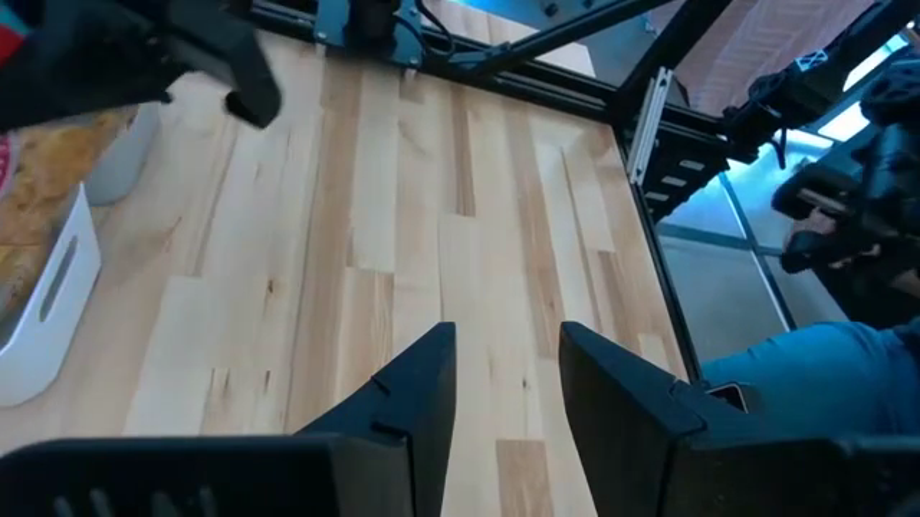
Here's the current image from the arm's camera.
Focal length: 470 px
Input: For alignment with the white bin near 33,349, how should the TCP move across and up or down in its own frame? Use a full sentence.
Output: The in-plane displacement from the gripper axis to the white bin near 33,349 amounts to 25.5 cm to the left and 8.0 cm down.
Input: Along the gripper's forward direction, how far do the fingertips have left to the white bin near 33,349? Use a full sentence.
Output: The white bin near 33,349 lies ahead of the gripper tips, along the gripper axis, by 13.1 cm.
